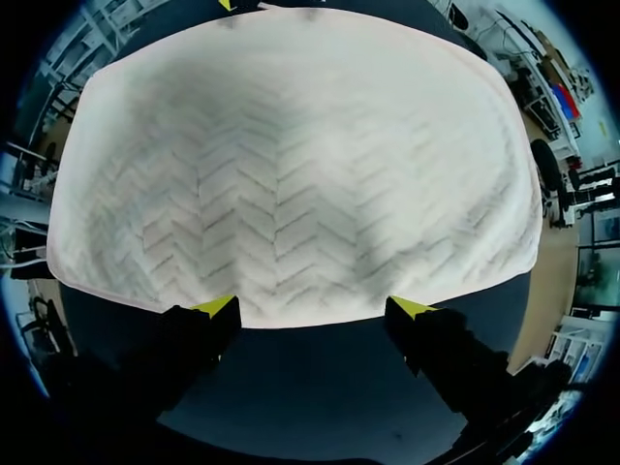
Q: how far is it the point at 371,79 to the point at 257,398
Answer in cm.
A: roughly 29.6 centimetres
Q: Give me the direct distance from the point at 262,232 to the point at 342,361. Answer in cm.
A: roughly 11.0 centimetres
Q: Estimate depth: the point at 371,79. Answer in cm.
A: roughly 14.6 centimetres
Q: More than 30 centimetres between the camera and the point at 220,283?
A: no
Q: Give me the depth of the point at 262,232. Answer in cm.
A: roughly 12.8 centimetres
